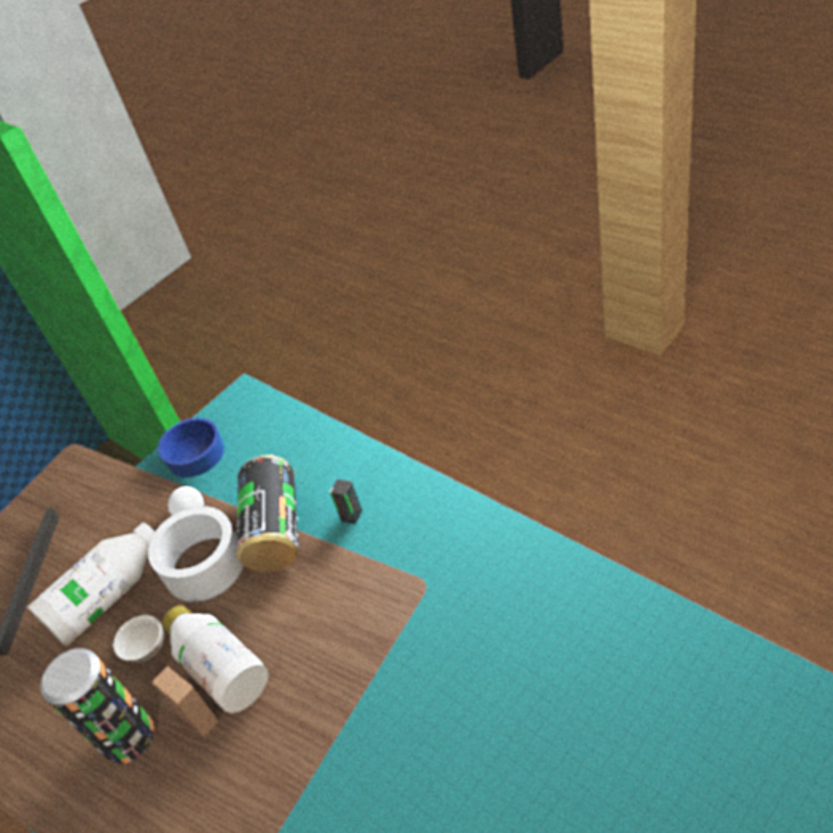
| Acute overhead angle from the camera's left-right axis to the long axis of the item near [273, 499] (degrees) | 82° |
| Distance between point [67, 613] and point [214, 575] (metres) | 0.156 meters |
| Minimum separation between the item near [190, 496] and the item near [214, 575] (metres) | 0.017 meters |
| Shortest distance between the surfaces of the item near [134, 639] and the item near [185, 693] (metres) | 0.072 meters |
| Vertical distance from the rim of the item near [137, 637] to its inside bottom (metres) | 0.014 meters |
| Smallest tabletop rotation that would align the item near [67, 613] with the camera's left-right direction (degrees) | 50° |
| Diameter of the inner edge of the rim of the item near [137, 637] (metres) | 0.048 meters |
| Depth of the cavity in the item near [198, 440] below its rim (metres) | 0.025 meters |
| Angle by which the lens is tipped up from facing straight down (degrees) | 45° |
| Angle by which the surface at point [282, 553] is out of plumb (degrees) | 0° |
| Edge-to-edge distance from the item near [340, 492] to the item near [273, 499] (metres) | 0.044 meters |
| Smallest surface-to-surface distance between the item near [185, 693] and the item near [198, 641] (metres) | 0.009 meters |
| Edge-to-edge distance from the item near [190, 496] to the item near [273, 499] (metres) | 0.051 meters |
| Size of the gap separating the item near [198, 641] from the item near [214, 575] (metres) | 0.027 meters |
